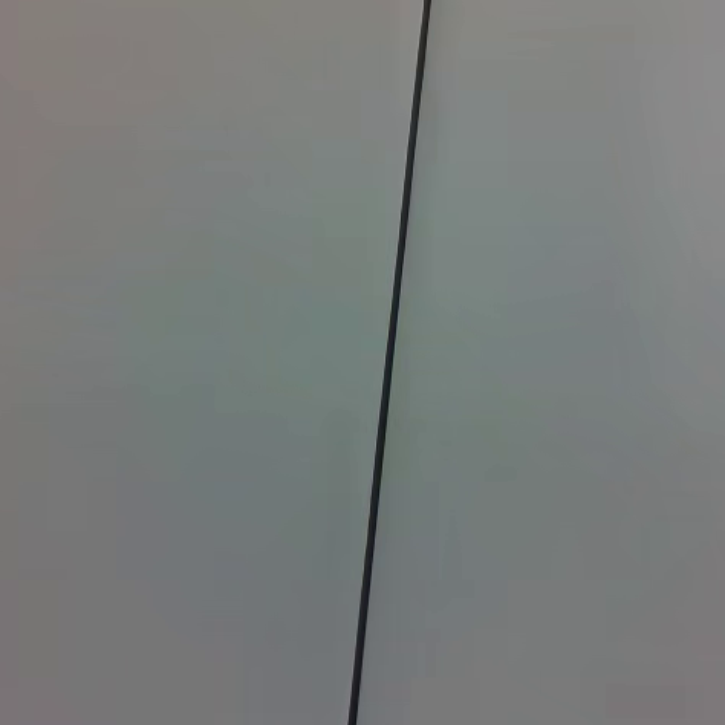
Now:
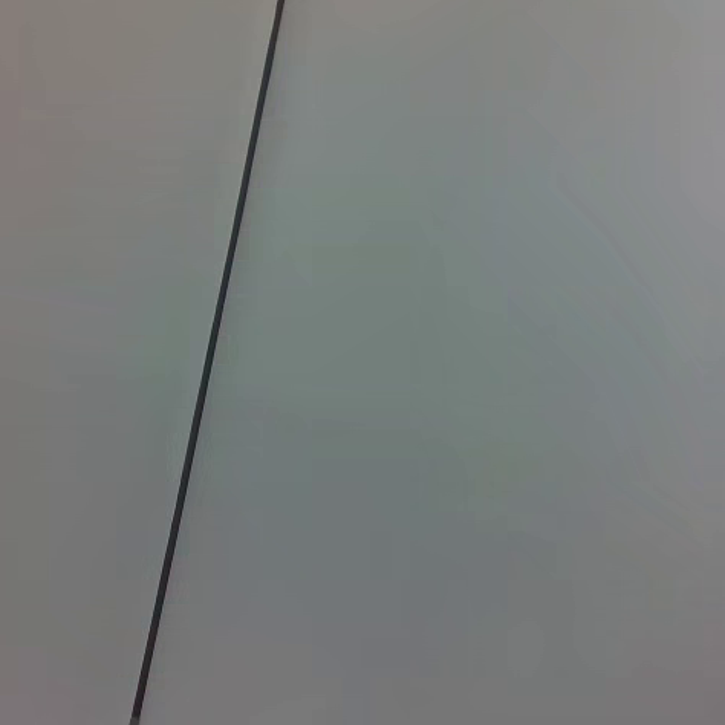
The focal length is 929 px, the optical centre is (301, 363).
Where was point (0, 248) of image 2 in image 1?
[167, 276]
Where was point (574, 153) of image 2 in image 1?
out of view
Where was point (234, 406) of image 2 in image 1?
[421, 422]
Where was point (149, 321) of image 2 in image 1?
[322, 339]
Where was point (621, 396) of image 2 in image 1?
out of view
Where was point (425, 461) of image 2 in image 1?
[644, 468]
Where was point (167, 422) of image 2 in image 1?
[351, 445]
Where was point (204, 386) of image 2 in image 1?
[386, 403]
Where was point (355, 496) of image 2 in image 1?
[567, 512]
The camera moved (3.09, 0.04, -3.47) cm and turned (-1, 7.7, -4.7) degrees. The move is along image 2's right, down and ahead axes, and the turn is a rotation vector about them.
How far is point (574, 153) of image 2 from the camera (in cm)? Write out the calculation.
In image 1: out of view, so can't triangulate
Depth ≈ 55.6 cm
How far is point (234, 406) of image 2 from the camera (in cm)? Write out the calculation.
In image 1: (421, 422)
Lens distortion: small
With the camera's turn undone = (421, 422) rotated by (1, -7.7, 4.7) degrees = (291, 410)
Shift in x = 291 - 234 = 57 px
Pixels from centre = 291 - 301 = -10 px
Depth = (focal length · move right - pixels from centre · move ahead) / shift = (929 · 3.09 - (-10) · (-3.47)) / 57 = (2870.61 - 34.7) / 57 = 2835.91 / 57 = 49.8 cm
